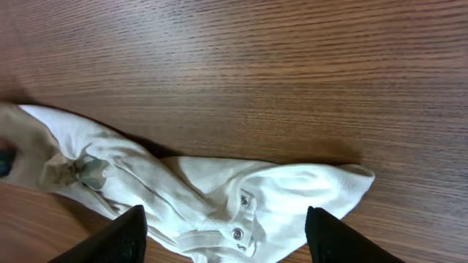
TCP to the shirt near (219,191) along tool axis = 9.5cm.
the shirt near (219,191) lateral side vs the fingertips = Left.
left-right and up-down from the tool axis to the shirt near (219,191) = 1.2cm left, 6.3cm down.
